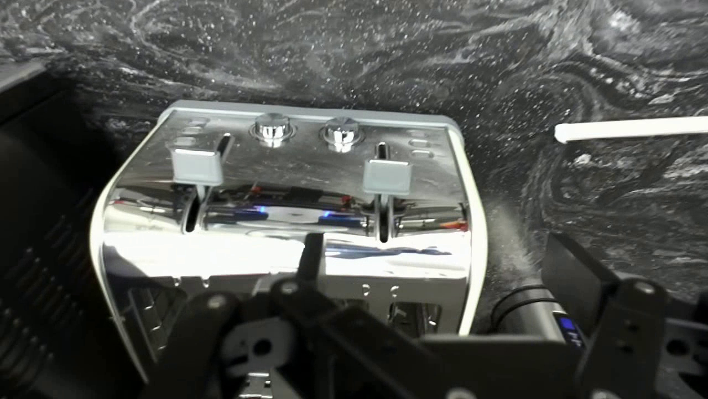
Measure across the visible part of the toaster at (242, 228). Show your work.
Real span: about 26.3 cm
Endpoints: (90, 251), (478, 195)
Apparent span = sqrt((478 - 90)^2 + (251 - 195)^2) = 392 px
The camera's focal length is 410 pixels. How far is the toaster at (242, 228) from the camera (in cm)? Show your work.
Distance from the camera = focal length * real span / apparent span = 410 * 26.3 / 392 = 27.5 cm
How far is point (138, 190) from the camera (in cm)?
27.1
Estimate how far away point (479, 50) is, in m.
0.346
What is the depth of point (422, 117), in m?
0.362
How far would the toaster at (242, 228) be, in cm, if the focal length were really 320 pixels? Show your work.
Distance from the camera = focal length * real span / apparent span = 320 * 26.3 / 392 = 21.5 cm
